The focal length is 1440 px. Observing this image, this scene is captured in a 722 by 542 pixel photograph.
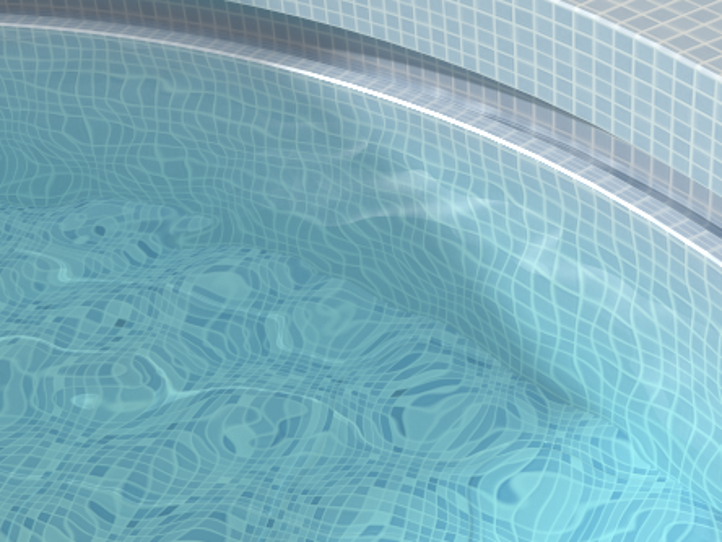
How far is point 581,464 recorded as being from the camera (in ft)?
6.59

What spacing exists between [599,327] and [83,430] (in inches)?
31.7

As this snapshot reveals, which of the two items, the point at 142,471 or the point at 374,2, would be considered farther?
the point at 374,2

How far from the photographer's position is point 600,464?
2.00 metres

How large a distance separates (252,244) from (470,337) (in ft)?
1.57

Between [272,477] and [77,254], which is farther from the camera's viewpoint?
[77,254]

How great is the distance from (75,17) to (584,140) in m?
1.30

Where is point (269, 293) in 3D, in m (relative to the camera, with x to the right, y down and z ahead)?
(-0.15, 0.04, 2.42)

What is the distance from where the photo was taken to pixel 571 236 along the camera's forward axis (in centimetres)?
248

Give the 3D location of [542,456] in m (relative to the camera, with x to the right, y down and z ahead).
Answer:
(0.26, 0.26, 2.03)

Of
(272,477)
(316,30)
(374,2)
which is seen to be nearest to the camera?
(272,477)

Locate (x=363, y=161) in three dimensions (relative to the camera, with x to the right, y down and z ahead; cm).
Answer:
(1, -20, 275)

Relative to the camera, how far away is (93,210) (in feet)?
8.82

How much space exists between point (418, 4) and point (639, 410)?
3.32 ft

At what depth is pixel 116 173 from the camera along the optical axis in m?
2.79

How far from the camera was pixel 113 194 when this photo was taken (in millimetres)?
2730

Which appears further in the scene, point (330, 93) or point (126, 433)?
point (330, 93)

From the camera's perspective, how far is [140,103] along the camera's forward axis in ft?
9.90

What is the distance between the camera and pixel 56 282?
251 centimetres

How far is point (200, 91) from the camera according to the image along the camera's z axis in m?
3.04

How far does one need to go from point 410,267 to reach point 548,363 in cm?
35

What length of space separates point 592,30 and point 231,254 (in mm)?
727

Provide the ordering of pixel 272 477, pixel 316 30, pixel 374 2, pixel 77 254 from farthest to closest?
pixel 316 30 → pixel 374 2 → pixel 77 254 → pixel 272 477
